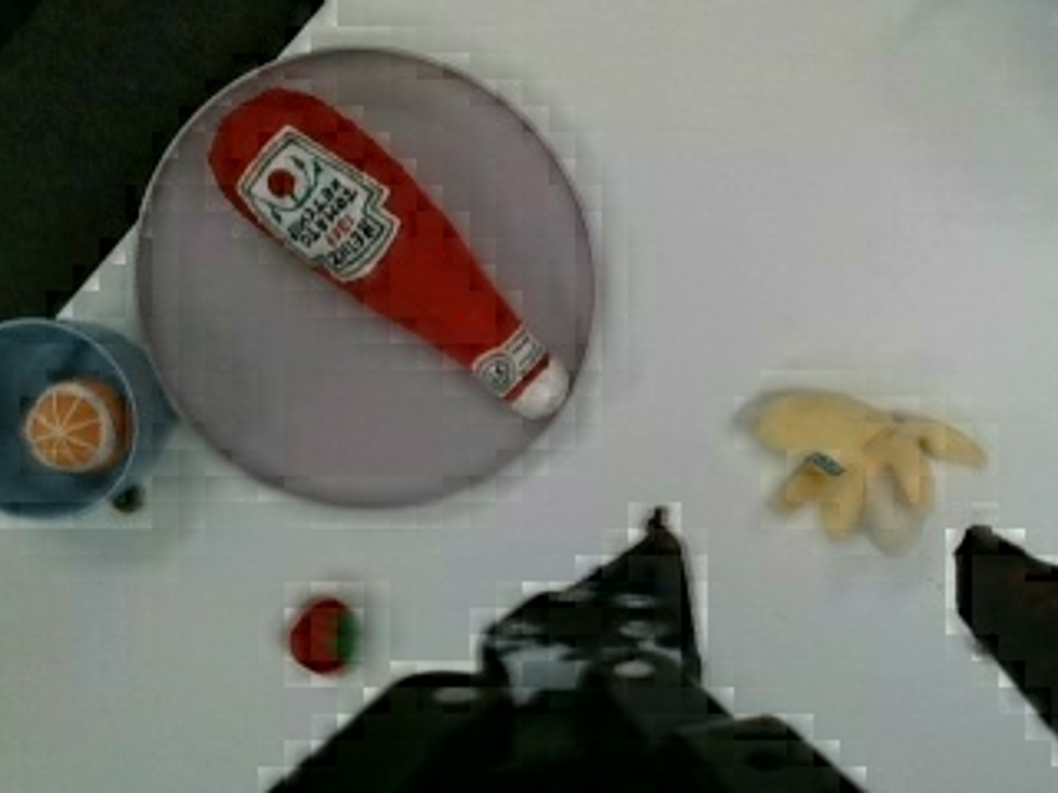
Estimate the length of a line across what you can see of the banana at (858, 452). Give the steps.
True span ≈ 7.8 cm
Edge pixels: (835, 538), (872, 404)
Span in the image = √((872 - 835)² + (538 - 404)²) = 139 px
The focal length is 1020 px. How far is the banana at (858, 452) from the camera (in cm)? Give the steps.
Depth = focal length · true span / span in the image = 1020 · 7.8 / 139 = 57.2 cm
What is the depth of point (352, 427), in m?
0.569
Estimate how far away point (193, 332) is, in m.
0.565
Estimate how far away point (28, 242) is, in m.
1.288
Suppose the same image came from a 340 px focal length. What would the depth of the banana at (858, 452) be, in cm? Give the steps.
Depth = focal length · true span / span in the image = 340 · 7.8 / 139 = 19.1 cm
